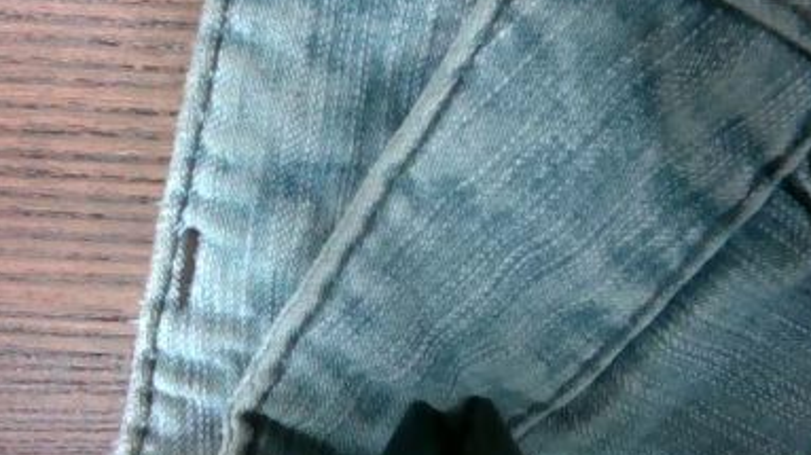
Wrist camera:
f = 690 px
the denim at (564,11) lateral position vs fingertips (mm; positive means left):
-12
